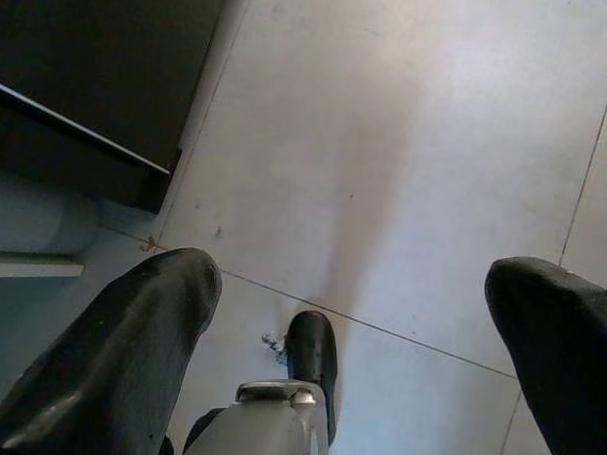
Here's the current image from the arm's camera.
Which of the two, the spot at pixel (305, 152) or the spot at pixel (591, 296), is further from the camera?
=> The spot at pixel (305, 152)
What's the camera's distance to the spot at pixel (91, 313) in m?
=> Approx. 0.069 meters
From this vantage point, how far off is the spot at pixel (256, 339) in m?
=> Approx. 0.648 meters
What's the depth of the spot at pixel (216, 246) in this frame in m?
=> Approx. 0.666 meters
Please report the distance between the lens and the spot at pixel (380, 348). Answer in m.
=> Approx. 0.619 meters
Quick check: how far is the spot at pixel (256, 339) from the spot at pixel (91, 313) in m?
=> Approx. 0.600 meters
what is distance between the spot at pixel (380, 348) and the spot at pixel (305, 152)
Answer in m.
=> Approx. 0.310 meters
